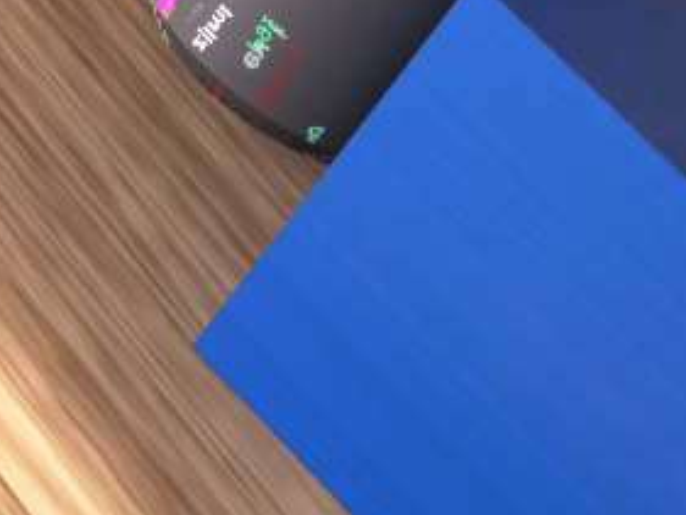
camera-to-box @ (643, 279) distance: 15.3 inches.
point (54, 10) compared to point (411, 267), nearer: Point (411, 267).
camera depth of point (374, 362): 16.2 inches.
